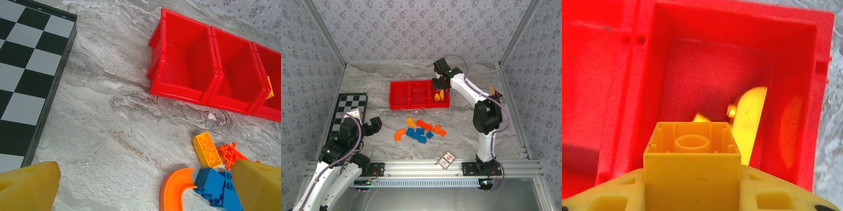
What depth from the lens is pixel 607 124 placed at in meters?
0.145

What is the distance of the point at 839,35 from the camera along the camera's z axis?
0.221 meters

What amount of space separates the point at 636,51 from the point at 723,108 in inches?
4.06

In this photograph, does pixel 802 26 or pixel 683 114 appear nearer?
pixel 802 26

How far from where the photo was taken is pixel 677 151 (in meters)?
0.087

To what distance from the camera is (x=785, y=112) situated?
176 mm

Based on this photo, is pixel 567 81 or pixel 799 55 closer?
pixel 799 55

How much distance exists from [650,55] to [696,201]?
101mm

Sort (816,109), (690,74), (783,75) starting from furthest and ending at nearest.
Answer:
1. (690,74)
2. (783,75)
3. (816,109)

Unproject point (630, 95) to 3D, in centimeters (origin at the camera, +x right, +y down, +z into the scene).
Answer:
(-4.4, -0.7, 14.3)

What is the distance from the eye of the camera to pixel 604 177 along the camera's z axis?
5.70 inches

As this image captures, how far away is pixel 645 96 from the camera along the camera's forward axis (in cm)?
15.3

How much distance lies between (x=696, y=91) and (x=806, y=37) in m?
0.103

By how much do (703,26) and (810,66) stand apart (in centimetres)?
8.0

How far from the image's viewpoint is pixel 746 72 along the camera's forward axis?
0.715 feet

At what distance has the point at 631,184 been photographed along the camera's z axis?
0.078 metres

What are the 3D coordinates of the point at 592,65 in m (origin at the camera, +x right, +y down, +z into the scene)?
(-0.106, -0.038, 0.219)

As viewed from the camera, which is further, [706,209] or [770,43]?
[770,43]

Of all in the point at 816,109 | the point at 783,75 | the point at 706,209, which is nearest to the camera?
the point at 706,209

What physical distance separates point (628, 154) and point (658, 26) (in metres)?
0.086

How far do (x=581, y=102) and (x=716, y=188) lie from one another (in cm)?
19.0

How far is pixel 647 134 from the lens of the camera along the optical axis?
175 mm

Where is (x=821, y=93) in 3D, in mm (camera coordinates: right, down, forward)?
(71, -7, 145)
